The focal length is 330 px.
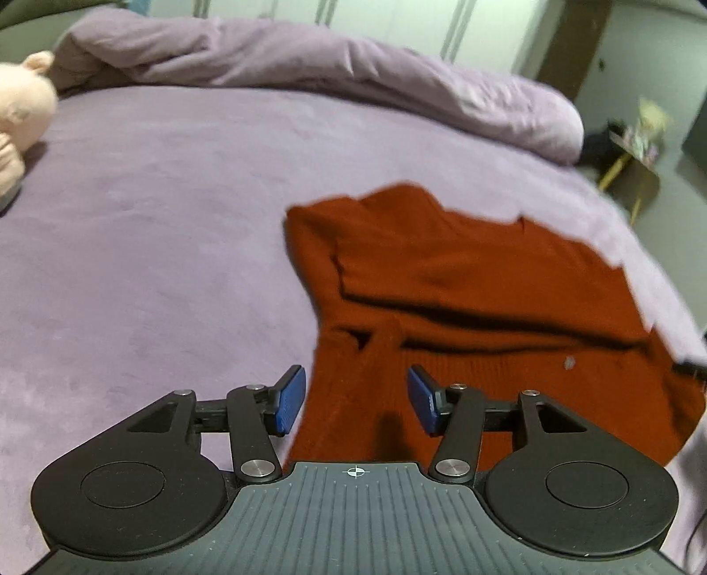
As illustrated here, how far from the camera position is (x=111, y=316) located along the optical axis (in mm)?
184

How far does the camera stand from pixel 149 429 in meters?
0.075

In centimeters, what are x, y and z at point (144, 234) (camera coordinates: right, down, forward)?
(-18.5, -5.2, 24.6)

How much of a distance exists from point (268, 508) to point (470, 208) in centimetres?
43.0

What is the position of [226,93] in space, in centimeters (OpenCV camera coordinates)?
(-27.8, -43.0, 58.0)

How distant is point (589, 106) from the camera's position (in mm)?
2055

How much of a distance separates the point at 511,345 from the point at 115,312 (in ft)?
0.967

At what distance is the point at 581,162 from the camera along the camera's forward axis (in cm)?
185.9

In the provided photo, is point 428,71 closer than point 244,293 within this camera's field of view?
No

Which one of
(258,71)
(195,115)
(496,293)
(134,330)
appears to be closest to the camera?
(134,330)

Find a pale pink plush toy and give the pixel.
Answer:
(20,120)

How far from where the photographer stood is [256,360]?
196 mm

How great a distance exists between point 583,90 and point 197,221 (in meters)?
3.469

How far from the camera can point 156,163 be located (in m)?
0.328

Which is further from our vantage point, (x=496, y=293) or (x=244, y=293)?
(x=496, y=293)

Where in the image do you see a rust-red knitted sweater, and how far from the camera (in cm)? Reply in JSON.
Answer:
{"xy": [464, 283], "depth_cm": 27.2}

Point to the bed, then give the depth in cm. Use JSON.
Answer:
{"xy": [153, 222], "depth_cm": 25.9}

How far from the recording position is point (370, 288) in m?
0.239

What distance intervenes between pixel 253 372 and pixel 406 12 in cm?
214.7

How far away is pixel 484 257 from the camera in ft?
0.999
